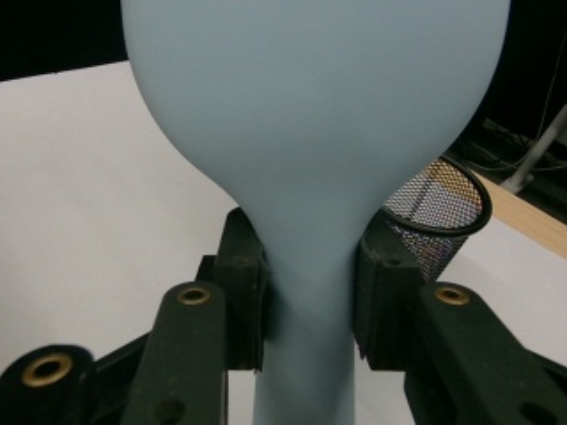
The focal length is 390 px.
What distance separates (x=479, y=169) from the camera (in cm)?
167.4

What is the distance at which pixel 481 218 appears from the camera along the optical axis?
8.86 inches

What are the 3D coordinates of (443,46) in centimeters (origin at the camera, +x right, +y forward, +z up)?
(2.9, 7.1, 3.0)

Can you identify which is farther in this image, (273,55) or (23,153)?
(23,153)

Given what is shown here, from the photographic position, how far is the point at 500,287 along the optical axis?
32.2 cm

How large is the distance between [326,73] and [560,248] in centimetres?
44.1

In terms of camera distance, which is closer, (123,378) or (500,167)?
(123,378)

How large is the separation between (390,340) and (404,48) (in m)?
0.057

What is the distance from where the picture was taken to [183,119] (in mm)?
76

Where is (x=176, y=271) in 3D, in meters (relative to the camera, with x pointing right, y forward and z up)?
(-0.079, 0.279, -0.043)

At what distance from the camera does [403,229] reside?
0.691 feet

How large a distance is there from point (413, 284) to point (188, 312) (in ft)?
0.143

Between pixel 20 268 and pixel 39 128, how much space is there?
17.9 cm

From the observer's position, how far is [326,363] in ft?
0.301

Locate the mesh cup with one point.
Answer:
(438, 213)

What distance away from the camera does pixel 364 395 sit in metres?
0.238

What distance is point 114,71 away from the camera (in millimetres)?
481
